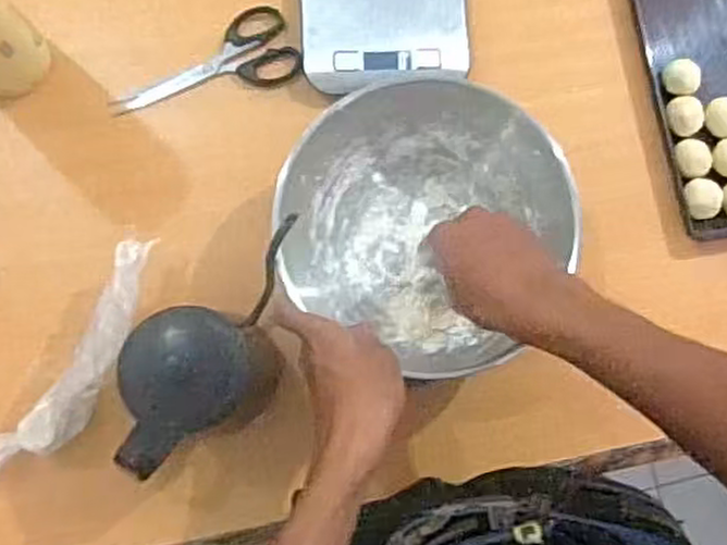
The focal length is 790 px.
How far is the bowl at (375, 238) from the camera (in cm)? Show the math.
Edges: (271, 221), (582, 221)
True size ≈ 24.2 cm
Size in pixels = 582 - 271 = 311 px
Depth = focal length * true size / size in pixels = 790 * 24.2 / 311 = 61.5 cm
